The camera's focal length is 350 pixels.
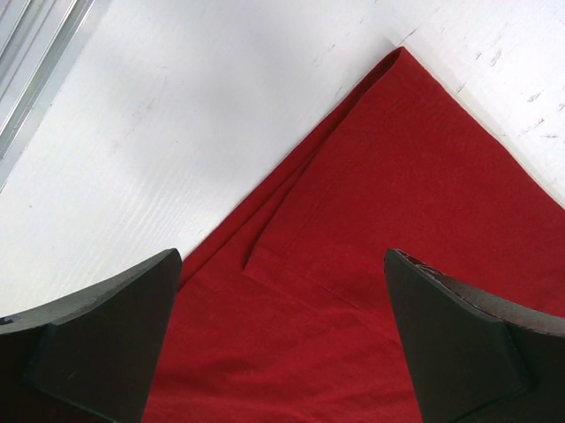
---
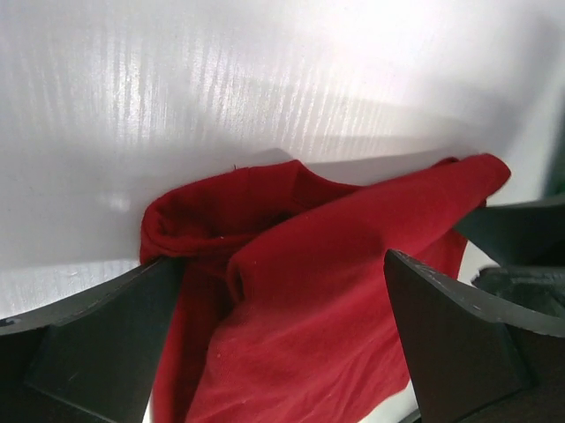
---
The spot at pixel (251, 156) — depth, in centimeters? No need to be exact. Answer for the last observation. 15 centimeters.
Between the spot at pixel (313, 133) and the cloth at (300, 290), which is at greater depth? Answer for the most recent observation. The spot at pixel (313, 133).
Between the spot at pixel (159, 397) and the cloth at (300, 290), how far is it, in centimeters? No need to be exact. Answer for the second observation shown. 8 centimeters.
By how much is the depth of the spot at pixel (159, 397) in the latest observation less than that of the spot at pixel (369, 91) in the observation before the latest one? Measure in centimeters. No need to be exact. 5 centimeters.
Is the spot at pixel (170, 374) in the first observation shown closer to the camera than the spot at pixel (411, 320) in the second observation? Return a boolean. False
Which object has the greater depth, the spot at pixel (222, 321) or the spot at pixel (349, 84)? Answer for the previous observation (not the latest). The spot at pixel (222, 321).
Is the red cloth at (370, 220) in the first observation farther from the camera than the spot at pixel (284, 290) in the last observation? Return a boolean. True
